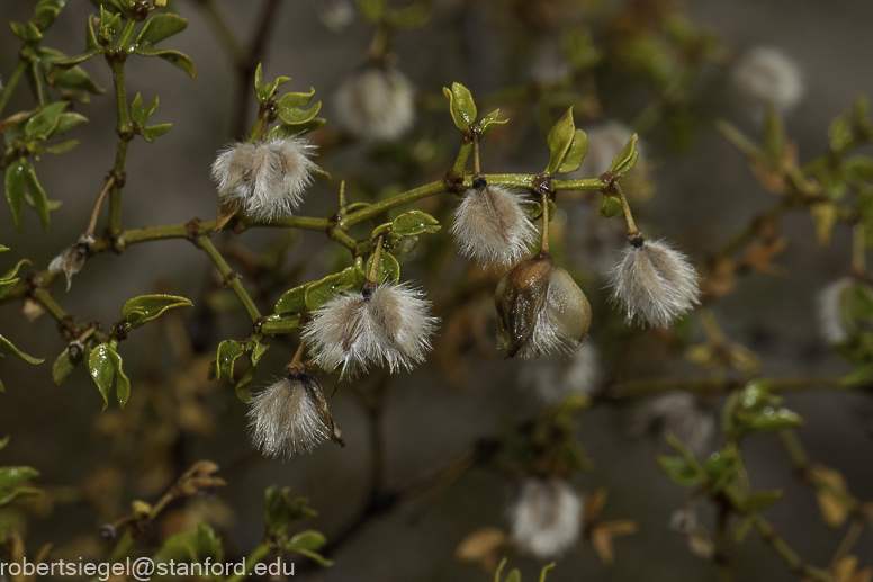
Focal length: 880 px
the fuzzy seed pod near column 372, row 330 measured length:
1 cm
the fuzzy seed pod near column 372, row 330 / the small green leaf near column 151, row 307 distance:
2 cm
